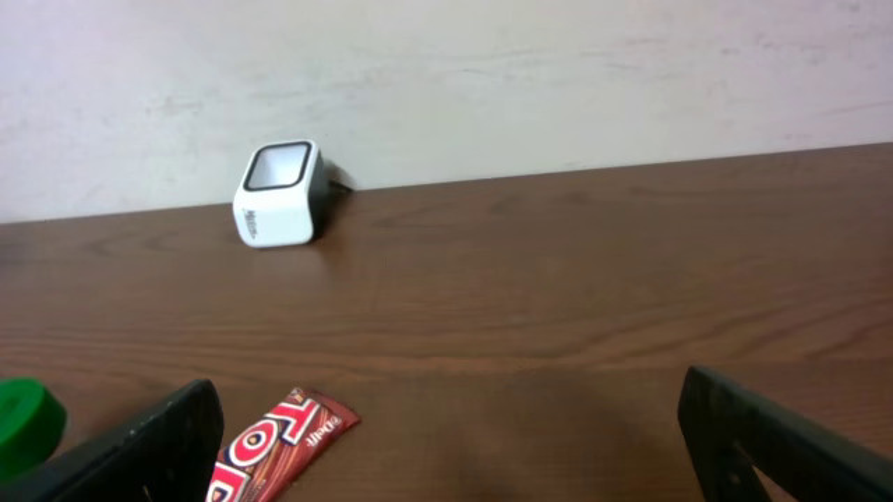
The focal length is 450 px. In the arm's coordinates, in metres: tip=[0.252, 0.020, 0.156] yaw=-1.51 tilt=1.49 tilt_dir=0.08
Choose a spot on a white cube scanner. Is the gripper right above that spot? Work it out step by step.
White cube scanner: at (281, 202)
Going straight down, the gripper lands: below the picture
Error right in the picture ≈ -0.186 m
Error up in the picture ≈ 0.369 m
Picture right, in the arm's axes = (cos(yaw), sin(yaw)) = (cos(-1.51), sin(-1.51)) = (0.061, -0.998)
Picture up, in the arm's axes = (-sin(yaw), cos(yaw)) = (0.998, 0.061)
Move = error right · picture right + error up · picture up = -0.186 · (0.061, -0.998) + 0.369 · (0.998, 0.061) = (0.357, 0.208) m
New position = tip + move = (0.252, 0.020) + (0.357, 0.208) = (0.609, 0.228) m
Distance to move = √(0.357² + 0.208²) = 0.413 m
Lined up (within 0.02 m)? 0.413 ≥ 0.02, so no
